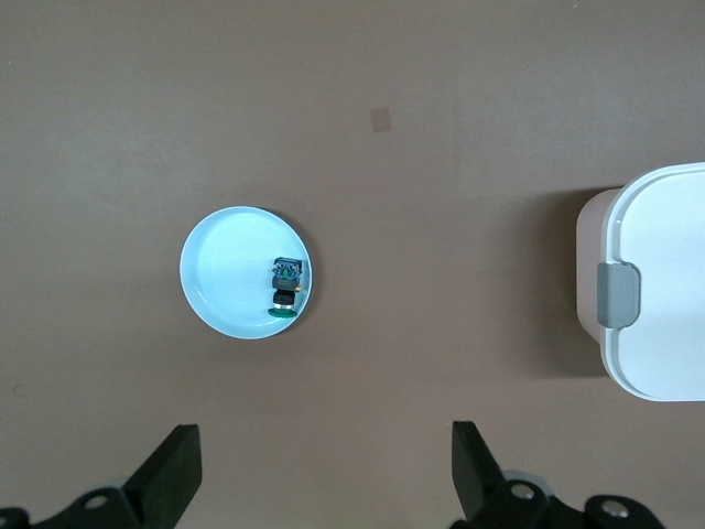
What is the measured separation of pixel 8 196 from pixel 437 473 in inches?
29.44

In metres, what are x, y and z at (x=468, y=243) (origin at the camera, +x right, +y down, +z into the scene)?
(0.151, -0.035, 0.572)

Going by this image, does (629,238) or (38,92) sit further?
(38,92)

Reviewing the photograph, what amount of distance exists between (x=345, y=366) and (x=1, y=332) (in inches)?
21.01

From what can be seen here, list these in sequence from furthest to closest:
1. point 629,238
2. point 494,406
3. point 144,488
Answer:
point 494,406, point 629,238, point 144,488

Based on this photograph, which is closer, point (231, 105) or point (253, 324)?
point (231, 105)

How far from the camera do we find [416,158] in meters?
0.559

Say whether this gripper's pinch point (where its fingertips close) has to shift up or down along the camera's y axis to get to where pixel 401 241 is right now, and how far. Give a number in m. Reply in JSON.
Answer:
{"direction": "up", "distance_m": 0.099}

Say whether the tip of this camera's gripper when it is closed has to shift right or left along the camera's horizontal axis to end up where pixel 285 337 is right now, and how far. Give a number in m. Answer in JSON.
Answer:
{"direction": "left", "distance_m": 0.091}

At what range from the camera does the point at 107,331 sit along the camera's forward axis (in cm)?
63.8

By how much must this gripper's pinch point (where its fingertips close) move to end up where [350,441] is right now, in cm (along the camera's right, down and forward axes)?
(0.3, 19.4, 47.1)

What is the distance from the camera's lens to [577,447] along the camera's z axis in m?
0.606

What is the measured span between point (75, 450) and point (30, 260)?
1.013 feet

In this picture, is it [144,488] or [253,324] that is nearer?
[144,488]

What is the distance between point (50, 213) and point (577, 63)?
74.4 cm

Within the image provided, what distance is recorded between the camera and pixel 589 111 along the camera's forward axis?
53.1cm

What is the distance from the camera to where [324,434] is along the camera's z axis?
2.090ft

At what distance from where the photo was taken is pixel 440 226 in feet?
1.874

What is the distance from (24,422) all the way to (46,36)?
57.9cm

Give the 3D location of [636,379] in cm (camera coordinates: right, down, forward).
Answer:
(28.5, 11.2, 43.1)

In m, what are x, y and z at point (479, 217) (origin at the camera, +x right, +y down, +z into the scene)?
(0.164, -0.068, 0.565)

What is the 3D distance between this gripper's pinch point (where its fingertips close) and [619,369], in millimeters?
390

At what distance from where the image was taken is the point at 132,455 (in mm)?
670

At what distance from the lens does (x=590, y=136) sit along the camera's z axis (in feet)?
1.758

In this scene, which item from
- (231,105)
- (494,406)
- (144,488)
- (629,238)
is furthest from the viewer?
(494,406)

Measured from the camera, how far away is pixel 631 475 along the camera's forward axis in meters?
0.606

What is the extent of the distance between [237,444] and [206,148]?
1.445 ft
